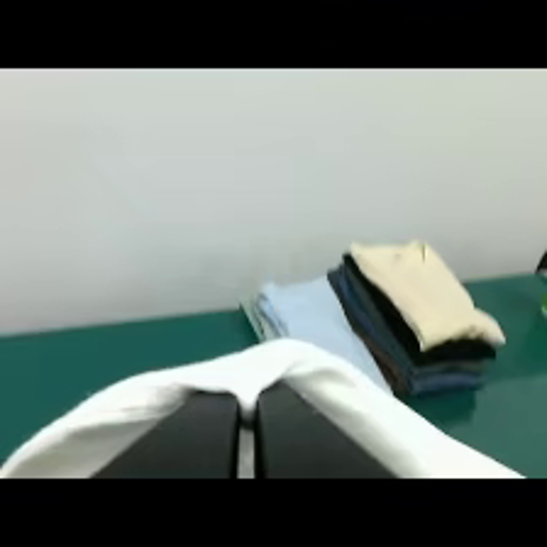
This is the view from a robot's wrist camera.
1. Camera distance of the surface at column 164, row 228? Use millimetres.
around 713mm
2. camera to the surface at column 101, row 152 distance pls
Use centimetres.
around 63.1cm
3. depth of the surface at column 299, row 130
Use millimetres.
around 696mm
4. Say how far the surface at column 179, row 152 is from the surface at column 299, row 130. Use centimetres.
around 14.6cm
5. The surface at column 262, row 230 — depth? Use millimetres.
around 762mm
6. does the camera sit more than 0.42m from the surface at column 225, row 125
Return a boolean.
true
